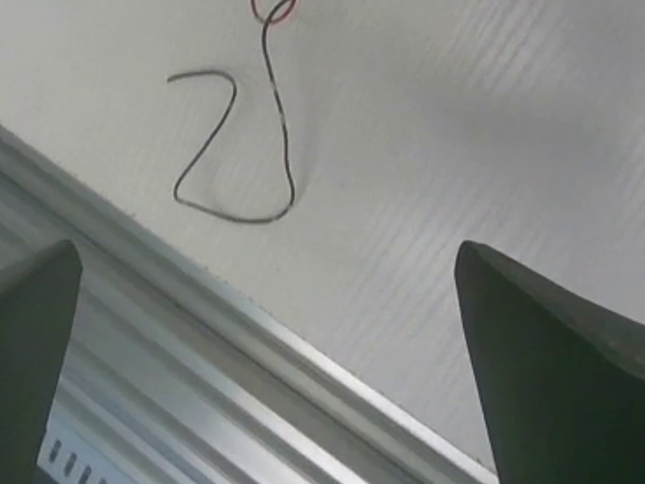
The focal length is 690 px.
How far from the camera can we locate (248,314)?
0.315 metres

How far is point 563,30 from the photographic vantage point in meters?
0.239

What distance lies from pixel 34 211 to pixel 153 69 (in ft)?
0.351

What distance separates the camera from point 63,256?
0.136 m

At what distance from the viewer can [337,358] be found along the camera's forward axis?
0.305 meters

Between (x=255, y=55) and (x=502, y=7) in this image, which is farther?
(x=255, y=55)

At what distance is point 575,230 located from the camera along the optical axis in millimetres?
256

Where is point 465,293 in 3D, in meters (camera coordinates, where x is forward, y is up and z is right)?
(0.149, -0.011, 0.030)

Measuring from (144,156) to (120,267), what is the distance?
0.059 m

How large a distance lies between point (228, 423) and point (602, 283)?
18.0 cm

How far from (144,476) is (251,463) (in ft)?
0.217

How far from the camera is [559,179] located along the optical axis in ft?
0.830

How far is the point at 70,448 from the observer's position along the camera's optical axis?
376mm

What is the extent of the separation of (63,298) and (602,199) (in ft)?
0.629

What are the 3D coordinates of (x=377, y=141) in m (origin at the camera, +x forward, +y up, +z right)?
(0.272, 0.040, 0.022)

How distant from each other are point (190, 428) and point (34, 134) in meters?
0.167

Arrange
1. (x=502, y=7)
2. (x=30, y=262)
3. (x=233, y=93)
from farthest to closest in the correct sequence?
(x=233, y=93) → (x=502, y=7) → (x=30, y=262)

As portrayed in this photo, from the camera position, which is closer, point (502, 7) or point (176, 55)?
point (502, 7)

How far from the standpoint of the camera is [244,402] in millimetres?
328

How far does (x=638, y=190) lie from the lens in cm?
24.5

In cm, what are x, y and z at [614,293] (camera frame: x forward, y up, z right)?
(25.8, -1.8, 10.5)

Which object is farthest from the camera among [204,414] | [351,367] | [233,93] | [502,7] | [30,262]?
[204,414]
